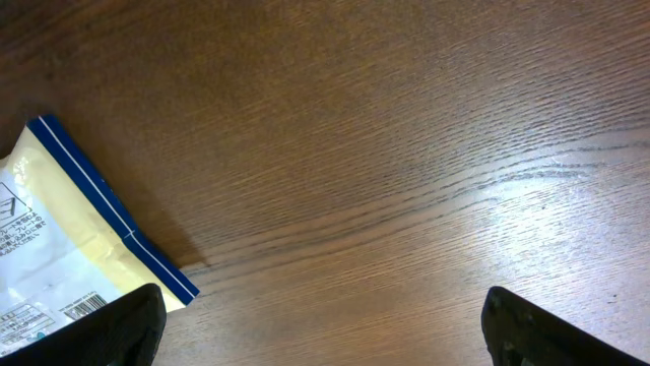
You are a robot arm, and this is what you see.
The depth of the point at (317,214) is 21.0 centimeters.
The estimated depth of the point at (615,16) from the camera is 16.4 centimeters.
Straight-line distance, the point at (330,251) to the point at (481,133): 11.8 centimeters.
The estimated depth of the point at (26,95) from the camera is 18.6 centimeters.
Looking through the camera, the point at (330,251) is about 22.1 centimeters away.
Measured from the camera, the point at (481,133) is 18.8 centimeters away.
